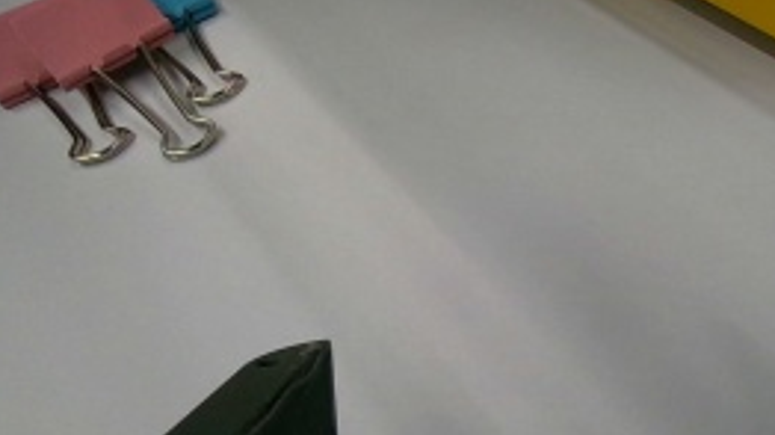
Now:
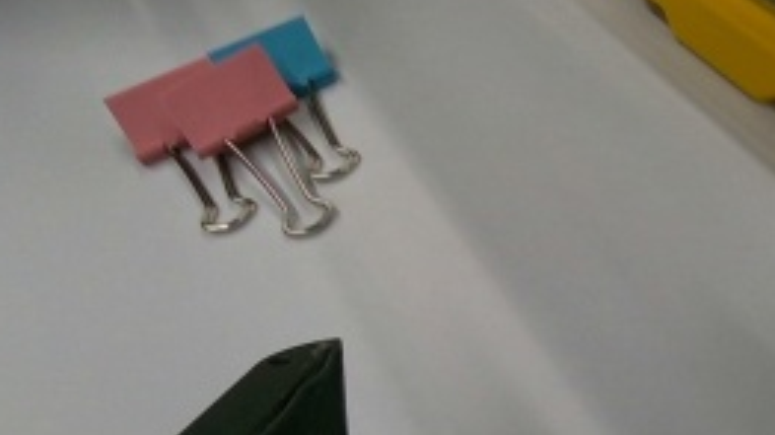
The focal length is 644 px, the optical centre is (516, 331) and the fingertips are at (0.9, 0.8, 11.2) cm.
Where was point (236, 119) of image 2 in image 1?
[102, 44]
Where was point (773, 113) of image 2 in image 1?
[670, 4]
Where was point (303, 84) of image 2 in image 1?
[179, 14]
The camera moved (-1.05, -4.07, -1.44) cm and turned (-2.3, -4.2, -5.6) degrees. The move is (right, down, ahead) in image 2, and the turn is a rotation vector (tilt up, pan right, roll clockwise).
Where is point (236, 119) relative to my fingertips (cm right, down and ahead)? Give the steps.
Match in image 1: (102, 44)
Lens distortion: small
Corrected for the turn = (102, 44) rotated by (2.3, 4.2, 5.6) degrees = (188, -11)
Shift in y = -11 - 119 = -130 px
Pixels from centre = -11 - 331 = -342 px
Depth = (focal length * move down - pixels from centre * move ahead) / shift = (644 * (-4.07) - (-342) * (-1.44)) / (-130) = (-2621.08 - 492.48) / (-130) = -3113.56 / (-130) = 24.0 cm
Right of the camera = (x - centre x) * depth / focal length = (236 - 516) * 24.0 / 644 = -10.4 cm
Down from the camera = (y - centre y) * depth / focal length = (119 - 331) * 24.0 / 644 = -7.9 cm
Offset = (right, down, depth) - fingertips = (-10.4, -7.9, 24.0) - (0.9, 0.8, 11.2) = (-11.3, -8.7, 12.8) cm
Would closing now pinch that exact spot? no
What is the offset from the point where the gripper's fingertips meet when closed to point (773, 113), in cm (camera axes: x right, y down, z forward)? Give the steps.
Match in image 1: (670, 4)
Lens distortion: small
Corrected for the turn = (670, 4) rotated by (2.3, 4.2, 5.6) degrees = (759, -17)
Shift in y = -17 - 113 = -130 px
Pixels from centre = -17 - 331 = -348 px
Depth = (focal length * move down - pixels from centre * move ahead) / shift = (644 * (-4.07) - (-348) * (-1.44)) / (-130) = (-2621.08 - 501.12) / (-130) = -3122.2 / (-130) = 24.0 cm
Right of the camera = (x - centre x) * depth / focal length = (773 - 516) * 24.0 / 644 = 9.6 cm
Down from the camera = (y - centre y) * depth / focal length = (113 - 331) * 24.0 / 644 = -8.1 cm
Offset = (right, down, depth) - fingertips = (9.6, -8.1, 24.0) - (0.9, 0.8, 11.2) = (8.7, -8.9, 12.8) cm
Would closing now pinch that exact spot? no
